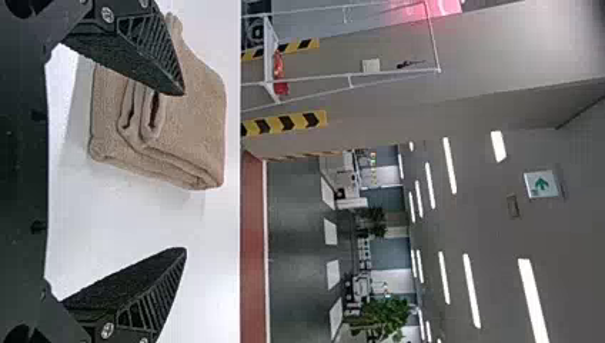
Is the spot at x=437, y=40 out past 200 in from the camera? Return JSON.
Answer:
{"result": false}
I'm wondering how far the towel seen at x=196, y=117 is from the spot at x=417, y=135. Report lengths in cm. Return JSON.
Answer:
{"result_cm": 255.3}
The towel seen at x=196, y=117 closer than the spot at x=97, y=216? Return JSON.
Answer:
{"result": false}
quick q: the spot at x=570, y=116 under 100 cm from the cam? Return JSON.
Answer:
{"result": false}
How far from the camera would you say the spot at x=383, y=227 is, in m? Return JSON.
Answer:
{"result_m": 13.117}
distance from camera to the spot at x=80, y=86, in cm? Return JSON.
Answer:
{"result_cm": 30.4}
